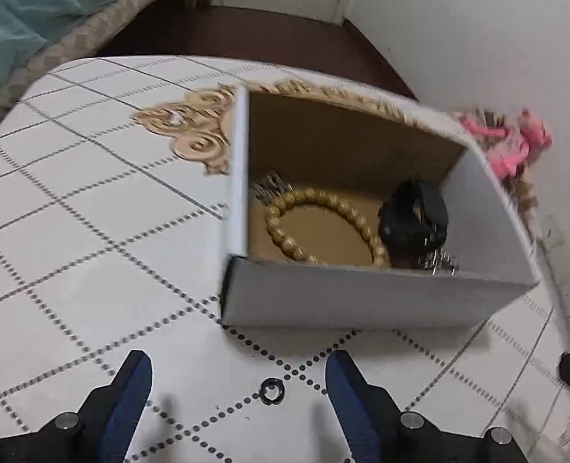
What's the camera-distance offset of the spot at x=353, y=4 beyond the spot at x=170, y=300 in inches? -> 69.1
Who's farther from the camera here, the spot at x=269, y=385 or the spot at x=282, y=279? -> spot at x=269, y=385
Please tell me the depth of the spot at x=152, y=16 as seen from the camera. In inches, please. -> 63.0
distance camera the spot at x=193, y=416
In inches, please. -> 5.3
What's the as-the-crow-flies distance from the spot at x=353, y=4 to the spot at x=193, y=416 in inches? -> 100.6
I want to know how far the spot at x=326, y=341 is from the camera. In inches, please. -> 7.0
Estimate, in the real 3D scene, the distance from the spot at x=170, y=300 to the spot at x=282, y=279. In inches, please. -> 3.1
